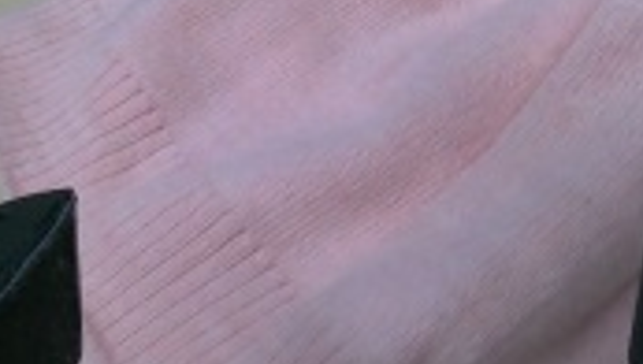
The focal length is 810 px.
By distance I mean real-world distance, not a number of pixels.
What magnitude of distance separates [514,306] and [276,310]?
0.161ft

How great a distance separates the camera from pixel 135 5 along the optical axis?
0.701 feet

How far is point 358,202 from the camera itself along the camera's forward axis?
181 millimetres

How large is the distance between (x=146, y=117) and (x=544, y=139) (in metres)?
0.097

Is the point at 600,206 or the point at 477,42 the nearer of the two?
the point at 600,206

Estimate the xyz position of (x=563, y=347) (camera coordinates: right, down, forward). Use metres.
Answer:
(0.047, 0.033, 0.162)

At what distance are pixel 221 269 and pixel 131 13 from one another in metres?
0.078

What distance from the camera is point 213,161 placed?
7.58 inches

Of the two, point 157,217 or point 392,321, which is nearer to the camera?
point 392,321

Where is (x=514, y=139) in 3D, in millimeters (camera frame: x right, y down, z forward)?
(40, -9, 173)

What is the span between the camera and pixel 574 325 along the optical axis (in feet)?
0.530

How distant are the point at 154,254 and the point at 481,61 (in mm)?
86

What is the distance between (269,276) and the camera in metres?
0.178

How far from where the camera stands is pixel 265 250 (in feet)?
0.591

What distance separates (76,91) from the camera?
0.210 metres

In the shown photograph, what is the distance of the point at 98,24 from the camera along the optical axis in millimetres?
227

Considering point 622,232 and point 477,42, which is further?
point 477,42

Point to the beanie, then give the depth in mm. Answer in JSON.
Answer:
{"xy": [421, 105], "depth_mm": 185}
